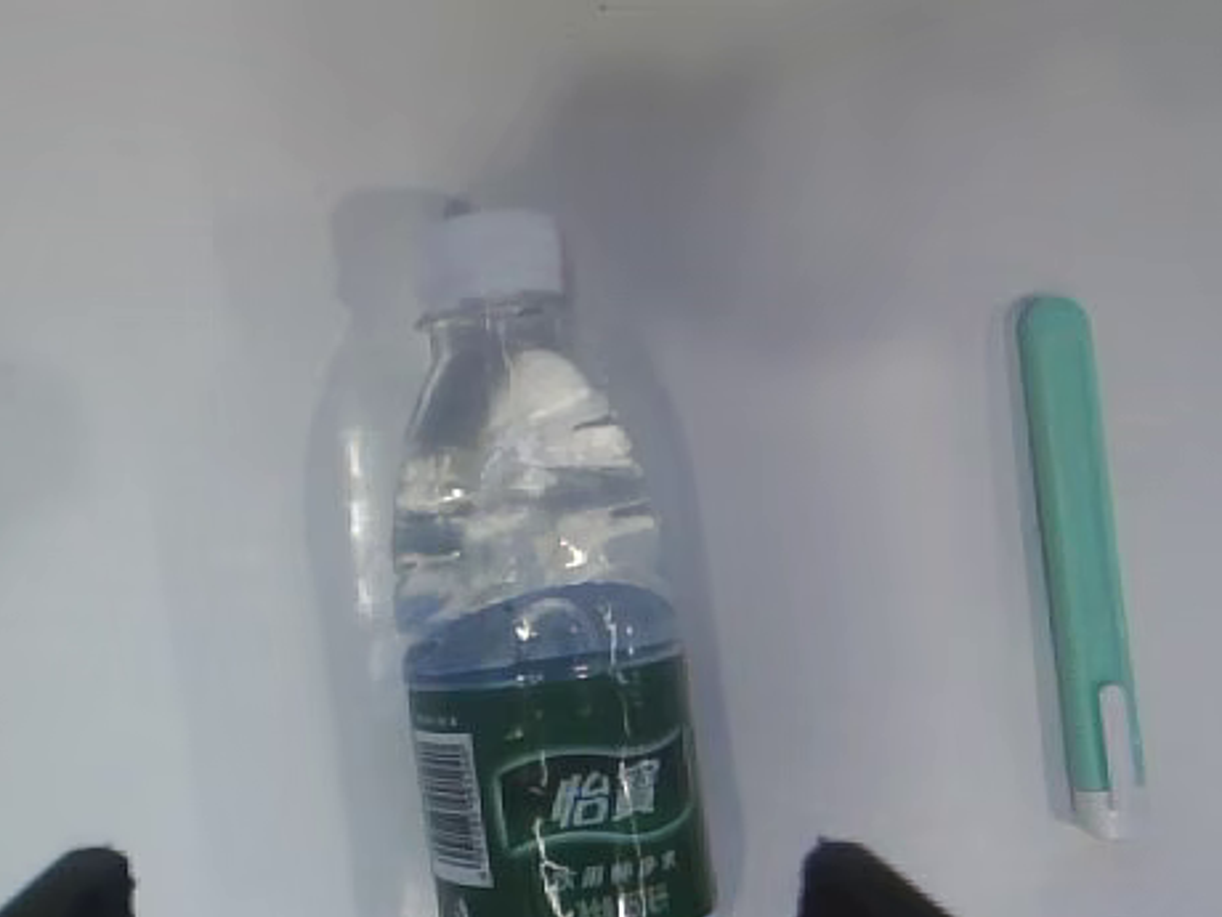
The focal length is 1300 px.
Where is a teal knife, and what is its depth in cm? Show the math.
Position in the image: (1074, 546)
Opposite edges: (1050, 295), (1114, 838)
Apparent span = sqrt((1114 - 1050)^2 + (838 - 295)^2) = 547 px
Physical span ≈ 13.1 cm
Depth = focal length * physical span / apparent span = 1300 * 13.1 / 547 = 31.1 cm
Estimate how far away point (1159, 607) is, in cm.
32.0
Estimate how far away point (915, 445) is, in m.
0.315
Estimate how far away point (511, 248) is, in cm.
26.8
